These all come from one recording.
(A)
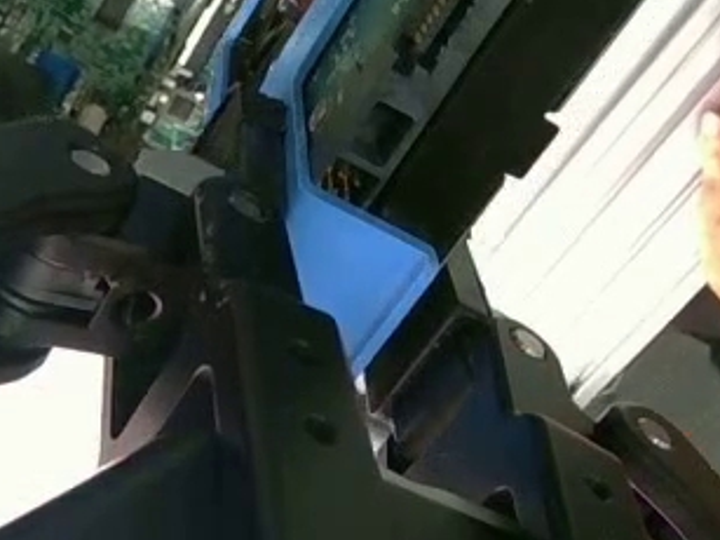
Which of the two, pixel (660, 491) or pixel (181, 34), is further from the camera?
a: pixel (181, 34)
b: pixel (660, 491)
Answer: a
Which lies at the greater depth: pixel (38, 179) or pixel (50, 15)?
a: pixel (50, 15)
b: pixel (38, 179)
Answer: a
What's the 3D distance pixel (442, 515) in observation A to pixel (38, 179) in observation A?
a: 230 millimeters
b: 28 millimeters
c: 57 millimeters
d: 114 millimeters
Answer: c
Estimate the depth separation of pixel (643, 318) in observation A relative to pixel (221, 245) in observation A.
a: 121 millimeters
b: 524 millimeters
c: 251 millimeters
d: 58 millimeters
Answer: b
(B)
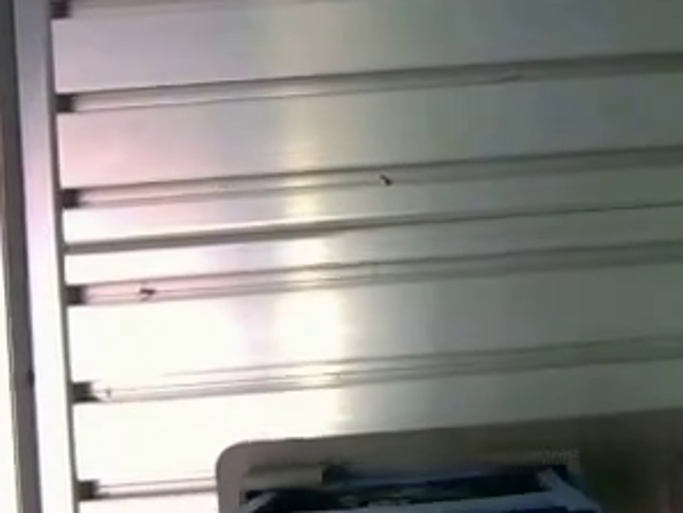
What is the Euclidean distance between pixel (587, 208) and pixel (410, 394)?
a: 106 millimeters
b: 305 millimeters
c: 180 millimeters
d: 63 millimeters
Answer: a
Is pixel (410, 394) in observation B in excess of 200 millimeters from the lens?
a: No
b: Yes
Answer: b
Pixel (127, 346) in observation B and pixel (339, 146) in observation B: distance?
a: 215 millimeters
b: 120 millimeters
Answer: b
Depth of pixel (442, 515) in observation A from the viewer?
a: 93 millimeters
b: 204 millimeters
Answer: a
